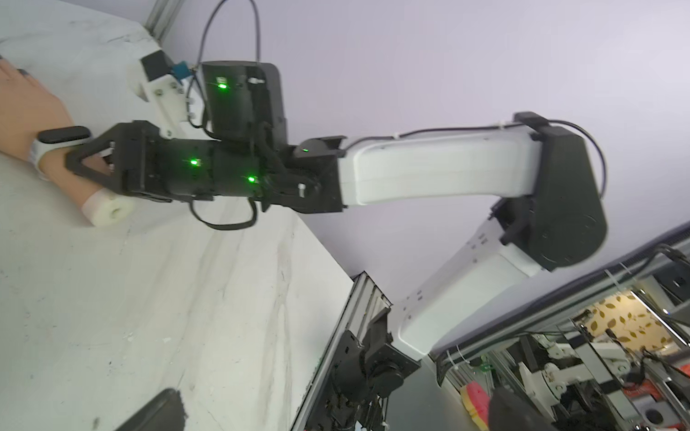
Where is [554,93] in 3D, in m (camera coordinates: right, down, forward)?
(0.374, -0.203, 0.572)

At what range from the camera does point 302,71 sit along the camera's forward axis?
0.678m

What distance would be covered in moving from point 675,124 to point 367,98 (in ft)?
1.744

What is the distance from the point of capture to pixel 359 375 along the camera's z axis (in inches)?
17.25

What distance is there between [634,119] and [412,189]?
0.511 m

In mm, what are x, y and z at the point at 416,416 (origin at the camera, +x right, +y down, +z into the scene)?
(143, 379, 603)

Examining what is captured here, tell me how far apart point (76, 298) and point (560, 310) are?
32.74 inches

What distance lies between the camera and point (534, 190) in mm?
293

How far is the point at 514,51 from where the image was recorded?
570 millimetres

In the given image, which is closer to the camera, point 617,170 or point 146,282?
point 146,282

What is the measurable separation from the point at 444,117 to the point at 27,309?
65.8 centimetres

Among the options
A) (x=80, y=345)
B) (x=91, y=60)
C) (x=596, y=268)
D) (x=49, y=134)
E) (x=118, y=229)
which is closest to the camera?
(x=80, y=345)

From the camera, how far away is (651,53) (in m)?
0.523

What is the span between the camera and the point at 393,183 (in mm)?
312

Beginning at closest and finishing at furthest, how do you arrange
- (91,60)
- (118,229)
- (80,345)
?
(80,345) → (118,229) → (91,60)

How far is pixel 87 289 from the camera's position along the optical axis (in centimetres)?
31.0

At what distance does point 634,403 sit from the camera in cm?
61.0

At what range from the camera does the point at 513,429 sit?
82mm

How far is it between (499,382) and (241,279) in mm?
1071

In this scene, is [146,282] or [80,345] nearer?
[80,345]

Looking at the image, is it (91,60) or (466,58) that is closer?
(91,60)

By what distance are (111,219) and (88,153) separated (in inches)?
3.20

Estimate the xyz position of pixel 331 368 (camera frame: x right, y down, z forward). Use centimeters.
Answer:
(-2.2, 23.5, 49.4)
